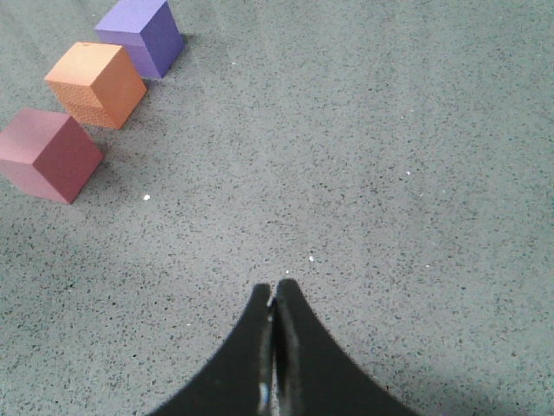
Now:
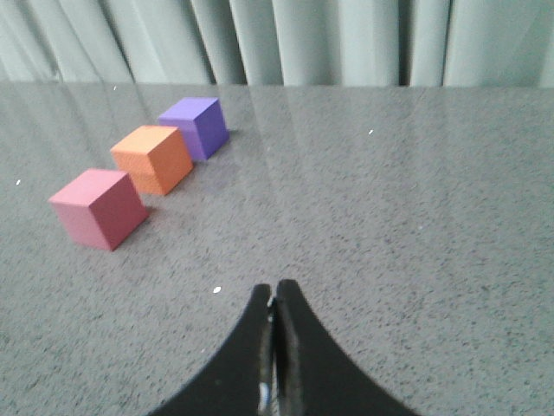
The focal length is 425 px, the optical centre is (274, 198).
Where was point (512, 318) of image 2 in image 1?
[502, 282]
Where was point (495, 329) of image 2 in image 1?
[484, 295]
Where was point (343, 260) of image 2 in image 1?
[328, 215]
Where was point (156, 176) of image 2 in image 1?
[105, 110]
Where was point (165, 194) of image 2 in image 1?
[119, 128]
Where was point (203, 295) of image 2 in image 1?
[181, 259]
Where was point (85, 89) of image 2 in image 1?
out of view
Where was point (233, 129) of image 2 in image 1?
[188, 32]
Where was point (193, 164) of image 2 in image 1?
[146, 85]
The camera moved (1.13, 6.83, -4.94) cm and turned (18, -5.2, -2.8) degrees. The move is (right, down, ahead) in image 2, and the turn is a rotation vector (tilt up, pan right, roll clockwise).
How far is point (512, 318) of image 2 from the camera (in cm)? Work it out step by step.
In image 1: (502, 282)
Lens distortion: small
With the camera's turn undone = (502, 282) rotated by (-18, 5.2, 2.8) degrees = (581, 461)
Parallax in y = 461 - 318 = 143 px
Pixels from centre = 461 - 198 = 263 px
Depth = (focal length * move down - pixels from centre * move ahead) / parallax = (425 * 6.83 - 263 * (-4.94)) / 143 = (2902.75 - (-1299.22)) / 143 = 4201.97 / 143 = 29.4 cm
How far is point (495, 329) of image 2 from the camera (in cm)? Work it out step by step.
In image 1: (484, 295)
Lens distortion: small
With the camera's turn undone = (484, 295) rotated by (-18, 5.2, 2.8) degrees = (560, 477)
Parallax in y = 477 - 329 = 148 px
Pixels from centre = 477 - 198 = 279 px
Depth = (focal length * move down - pixels from centre * move ahead) / parallax = (425 * 6.83 - 279 * (-4.94)) / 148 = (2902.75 - (-1378.26)) / 148 = 4281.01 / 148 = 28.9 cm
